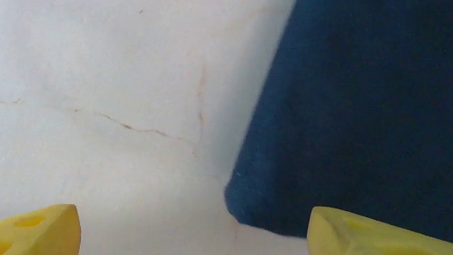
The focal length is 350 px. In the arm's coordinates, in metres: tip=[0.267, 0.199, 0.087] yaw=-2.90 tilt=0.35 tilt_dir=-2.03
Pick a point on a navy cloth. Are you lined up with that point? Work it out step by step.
Navy cloth: pixel (361, 129)
Where the gripper would land: (160, 140)
Gap right in the image ≈ 0.083 m
Gap up in the image ≈ 0.009 m
Image right, in the arm's axes = (cos(yaw), sin(yaw)) = (cos(-2.90), sin(-2.90)) = (-0.971, -0.239)
Image up, in the arm's axes = (-sin(yaw), cos(yaw)) = (0.239, -0.971)
Move = gap right × image right + gap up × image up = 0.083 × (-0.971, -0.239) + 0.009 × (0.239, -0.971) = (-0.078, -0.029) m
New position = tip + move = (0.267, 0.199) + (-0.078, -0.029) = (0.189, 0.170) m
Distance to move = √((-0.078)² + (-0.029)²) = 0.083 m
Lined up (within 0.02 m)? 0.083 ≥ 0.02, so no
